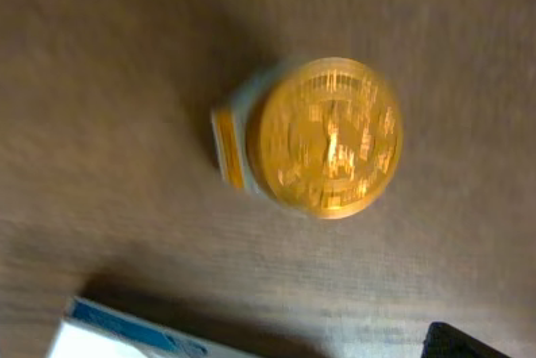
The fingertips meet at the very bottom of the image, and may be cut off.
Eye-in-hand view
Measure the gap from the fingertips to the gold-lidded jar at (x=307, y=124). 0.057m.
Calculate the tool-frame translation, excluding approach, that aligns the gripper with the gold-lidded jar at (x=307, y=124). 0.024m to the right, then 0.040m up.
